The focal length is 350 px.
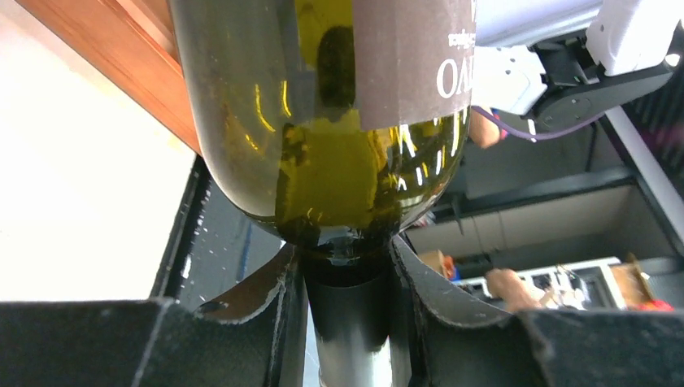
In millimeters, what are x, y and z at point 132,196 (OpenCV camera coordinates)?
(-147, 2, 247)

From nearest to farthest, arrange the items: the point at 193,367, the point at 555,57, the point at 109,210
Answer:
1. the point at 193,367
2. the point at 109,210
3. the point at 555,57

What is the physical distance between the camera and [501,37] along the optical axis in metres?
0.69

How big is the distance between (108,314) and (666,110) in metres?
4.58

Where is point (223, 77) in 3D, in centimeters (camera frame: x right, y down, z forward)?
(-2.5, -2.4, 7.4)

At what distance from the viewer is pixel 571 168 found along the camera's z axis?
13.068ft

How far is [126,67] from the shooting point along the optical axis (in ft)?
0.80

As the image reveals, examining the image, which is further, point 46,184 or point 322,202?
point 46,184

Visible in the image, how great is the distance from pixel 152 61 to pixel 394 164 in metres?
0.23

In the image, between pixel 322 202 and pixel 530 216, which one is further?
pixel 530 216

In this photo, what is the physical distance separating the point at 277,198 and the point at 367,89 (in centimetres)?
3.2

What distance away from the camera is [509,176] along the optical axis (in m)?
4.17

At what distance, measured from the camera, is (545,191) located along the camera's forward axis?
400.7 centimetres

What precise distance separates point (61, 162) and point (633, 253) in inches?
200.66

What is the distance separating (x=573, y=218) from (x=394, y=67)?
15.529 feet

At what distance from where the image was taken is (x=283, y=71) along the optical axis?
0.07 m

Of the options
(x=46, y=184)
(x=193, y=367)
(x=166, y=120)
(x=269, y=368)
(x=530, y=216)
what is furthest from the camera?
(x=530, y=216)

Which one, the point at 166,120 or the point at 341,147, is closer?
the point at 341,147

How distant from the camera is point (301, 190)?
8.0 centimetres

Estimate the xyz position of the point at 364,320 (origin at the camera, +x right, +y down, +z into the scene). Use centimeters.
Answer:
(0.7, 4.0, 11.1)

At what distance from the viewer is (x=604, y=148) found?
3.88 metres

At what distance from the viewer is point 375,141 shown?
0.07 m

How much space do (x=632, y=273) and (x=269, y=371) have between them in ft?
15.00
